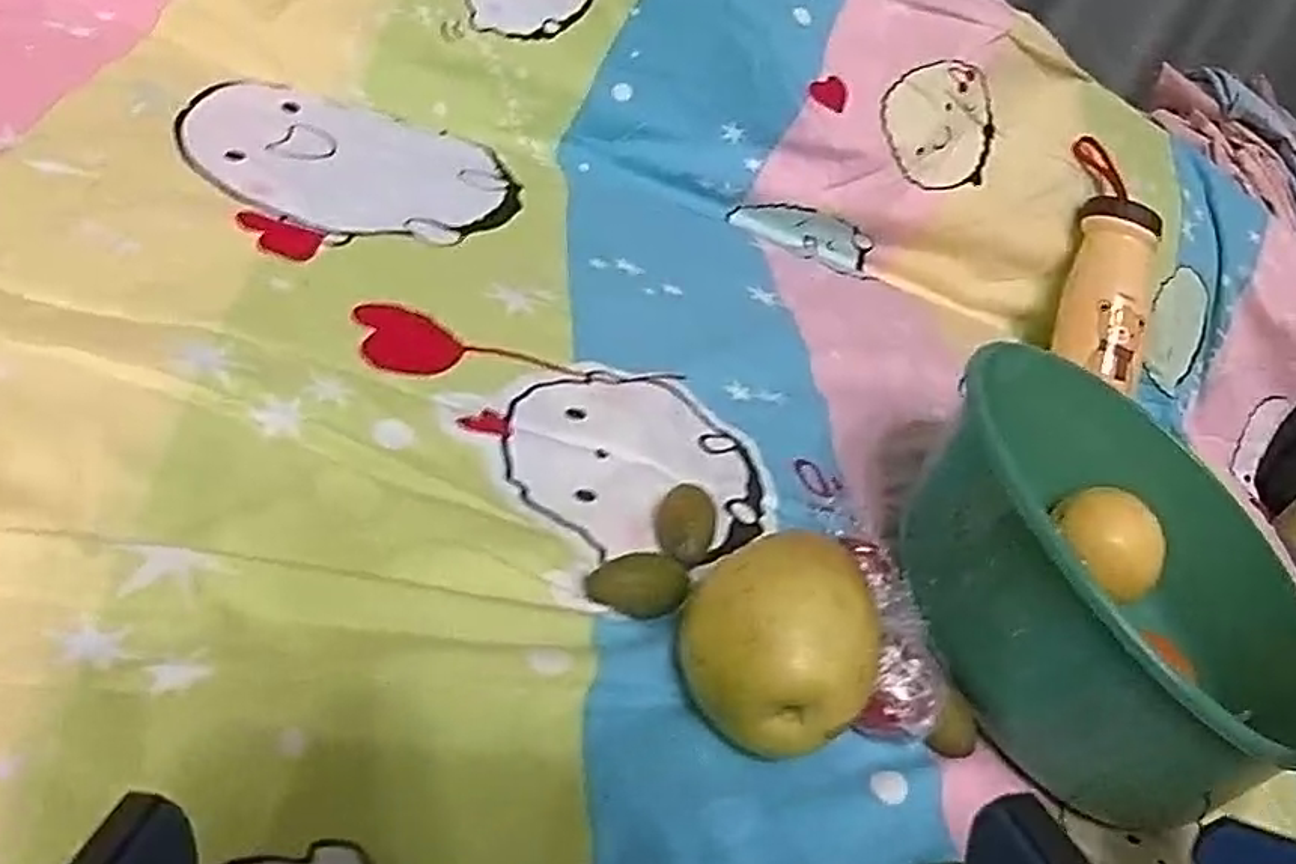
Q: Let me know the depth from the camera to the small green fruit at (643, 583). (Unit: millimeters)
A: around 262 millimeters
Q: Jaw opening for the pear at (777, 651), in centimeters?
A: around 5.4 centimeters
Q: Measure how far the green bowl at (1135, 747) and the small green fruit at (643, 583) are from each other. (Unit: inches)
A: around 6.3 inches
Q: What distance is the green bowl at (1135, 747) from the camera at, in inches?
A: around 9.4 inches
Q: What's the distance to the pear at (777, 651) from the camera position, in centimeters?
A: around 22.3 centimeters
